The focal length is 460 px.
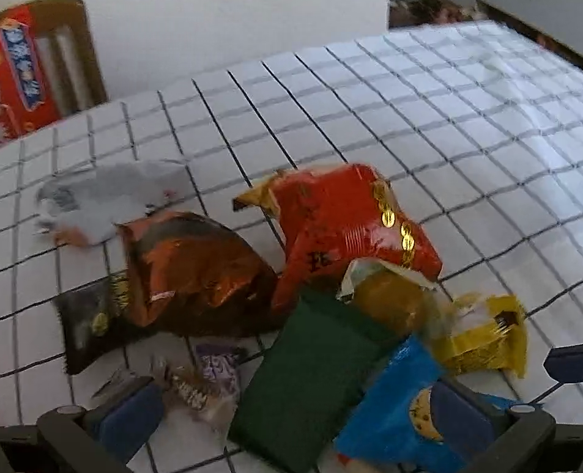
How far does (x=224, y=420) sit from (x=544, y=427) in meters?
0.16

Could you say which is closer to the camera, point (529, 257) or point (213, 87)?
point (529, 257)

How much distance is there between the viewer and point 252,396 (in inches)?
8.25

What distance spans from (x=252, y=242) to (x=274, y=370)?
0.366ft

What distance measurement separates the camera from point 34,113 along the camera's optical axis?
0.84m

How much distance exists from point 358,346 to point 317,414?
0.04 meters

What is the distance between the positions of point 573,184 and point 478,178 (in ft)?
0.29

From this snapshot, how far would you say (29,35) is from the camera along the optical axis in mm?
781

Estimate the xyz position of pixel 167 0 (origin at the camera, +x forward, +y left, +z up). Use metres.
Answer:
(0.955, 0.292, 0.564)

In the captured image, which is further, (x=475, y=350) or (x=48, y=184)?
(x=48, y=184)

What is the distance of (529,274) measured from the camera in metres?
0.27

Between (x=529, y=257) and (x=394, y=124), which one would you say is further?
(x=394, y=124)

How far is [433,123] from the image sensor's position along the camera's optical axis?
0.39 metres

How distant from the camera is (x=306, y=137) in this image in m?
0.38

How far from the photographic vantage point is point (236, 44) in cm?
111.6

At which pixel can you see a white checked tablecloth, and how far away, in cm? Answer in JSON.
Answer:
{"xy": [486, 123], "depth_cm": 38.8}

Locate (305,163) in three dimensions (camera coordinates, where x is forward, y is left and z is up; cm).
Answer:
(35.7, -1.1, 5.7)

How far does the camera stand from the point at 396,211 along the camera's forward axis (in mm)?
252
